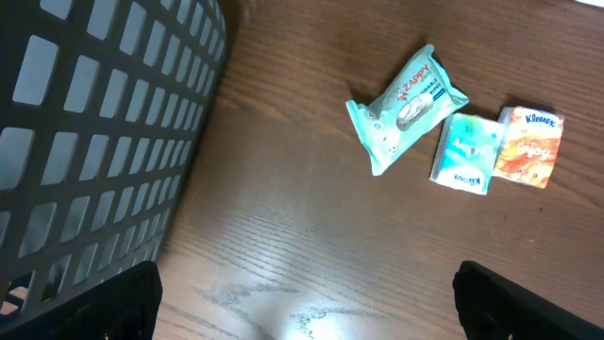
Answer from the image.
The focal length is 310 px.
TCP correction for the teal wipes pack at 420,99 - 4 inches to the right / 0 inches up.
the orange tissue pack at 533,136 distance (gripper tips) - 12 inches.
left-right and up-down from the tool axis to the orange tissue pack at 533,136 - 9 inches to the right / 1 inch down.
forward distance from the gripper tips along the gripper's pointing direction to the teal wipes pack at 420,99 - 9 inches.
